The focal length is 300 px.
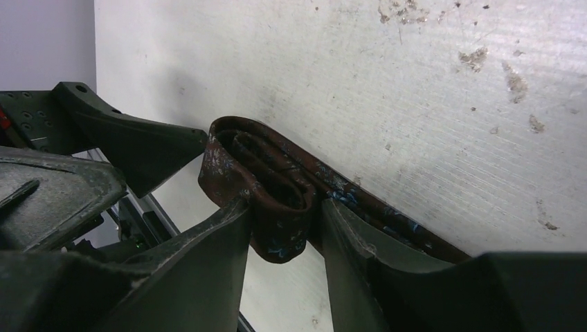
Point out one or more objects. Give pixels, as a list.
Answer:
- half-rolled tie (271,183)

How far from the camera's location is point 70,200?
12.3 centimetres

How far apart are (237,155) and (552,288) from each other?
0.146 m

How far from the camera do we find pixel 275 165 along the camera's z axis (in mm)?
163

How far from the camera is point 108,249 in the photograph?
33.3cm

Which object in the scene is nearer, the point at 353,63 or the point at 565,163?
the point at 565,163

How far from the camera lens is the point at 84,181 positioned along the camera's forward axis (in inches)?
4.77

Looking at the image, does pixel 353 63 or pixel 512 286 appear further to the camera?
pixel 353 63

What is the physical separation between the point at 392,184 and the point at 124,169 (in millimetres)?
189

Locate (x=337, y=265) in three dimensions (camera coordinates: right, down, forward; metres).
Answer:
(0.017, 0.036, 0.108)

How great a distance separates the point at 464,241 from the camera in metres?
0.113

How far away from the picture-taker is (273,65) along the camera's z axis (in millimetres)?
175

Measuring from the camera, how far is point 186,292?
0.201ft

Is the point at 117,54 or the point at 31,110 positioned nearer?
the point at 31,110

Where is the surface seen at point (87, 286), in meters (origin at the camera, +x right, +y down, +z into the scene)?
(-0.025, 0.015, 0.036)

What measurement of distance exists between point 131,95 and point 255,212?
0.975ft

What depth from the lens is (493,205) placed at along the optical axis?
4.10 inches

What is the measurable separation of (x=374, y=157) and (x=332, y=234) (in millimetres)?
41
